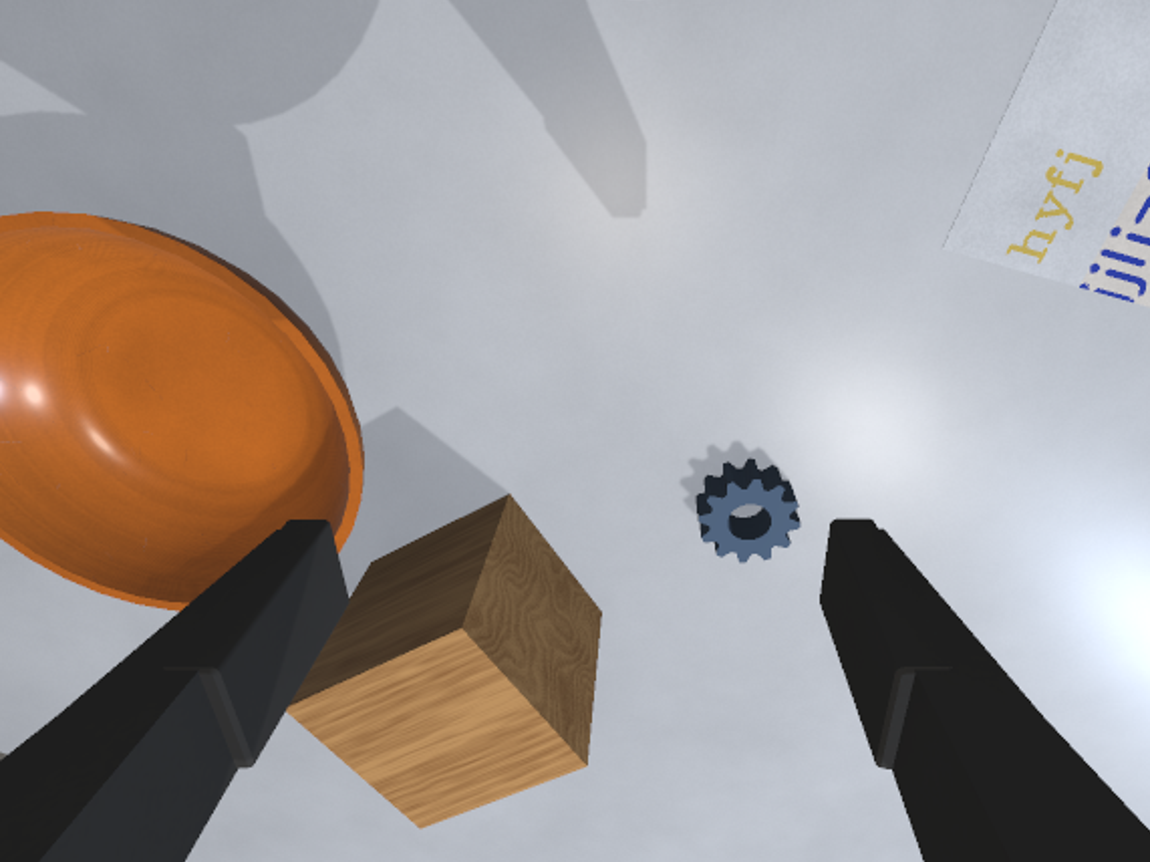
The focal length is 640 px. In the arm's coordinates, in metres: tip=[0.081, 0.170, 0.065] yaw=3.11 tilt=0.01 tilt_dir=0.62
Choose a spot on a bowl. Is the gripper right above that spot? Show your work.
Bowl: pixel (158, 409)
Going straight down, the gripper lands at: (611, 367)
Offset right in the picture ≈ -0.124 m
Offset up in the picture ≈ -0.012 m
Picture right, in the arm's axes = (cos(yaw), sin(yaw)) = (cos(3.11), sin(3.11)) = (-1.000, 0.032)
Picture up, in the arm's axes = (-sin(yaw), cos(yaw)) = (-0.032, -1.000)
Move = offset right * picture right + offset up * picture up = -0.124 * (-1.000, 0.032) + (-0.012) * (-0.032, -1.000) = (0.124, 0.008) m
Goal = tip + move = (0.081, 0.170) + (0.124, 0.008) = (0.205, 0.178) m
Distance to move = sqrt(0.124^2 + 0.008^2) = 0.124 m
Lined up (within 0.02 m)? 0.124 >= 0.02, so no
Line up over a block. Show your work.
Block: pixel (460, 669)
Going straight down, the gripper lands at: (611, 367)
Offset right in the picture ≈ -0.033 m
Offset up in the picture ≈ -0.053 m
Picture right, in the arm's axes = (cos(yaw), sin(yaw)) = (cos(3.11), sin(3.11)) = (-1.000, 0.032)
Picture up, in the arm's axes = (-sin(yaw), cos(yaw)) = (-0.032, -1.000)
Move = offset right * picture right + offset up * picture up = -0.033 * (-1.000, 0.032) + (-0.053) * (-0.032, -1.000) = (0.035, 0.052) m
Goal = tip + move = (0.081, 0.170) + (0.035, 0.052) = (0.116, 0.222) m
Distance to move = sqrt(0.035^2 + 0.052^2) = 0.063 m
Already lined up (within 0.02 m)? 0.063 >= 0.02, so no
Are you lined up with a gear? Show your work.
Gear: pixel (752, 526)
Going straight down, the gripper lands at: (611, 367)
Offset right in the picture ≈ 0.041 m
Offset up in the picture ≈ -0.049 m
Picture right, in the arm's axes = (cos(yaw), sin(yaw)) = (cos(3.11), sin(3.11)) = (-1.000, 0.032)
Picture up, in the arm's axes = (-sin(yaw), cos(yaw)) = (-0.032, -1.000)
Move = offset right * picture right + offset up * picture up = 0.041 * (-1.000, 0.032) + (-0.049) * (-0.032, -1.000) = (-0.039, 0.050) m
Goal = tip + move = (0.081, 0.170) + (-0.039, 0.050) = (0.042, 0.220) m
Distance to move = sqrt((-0.039)^2 + 0.050^2) = 0.063 m
Lined up (within 0.02 m)? 0.063 >= 0.02, so no
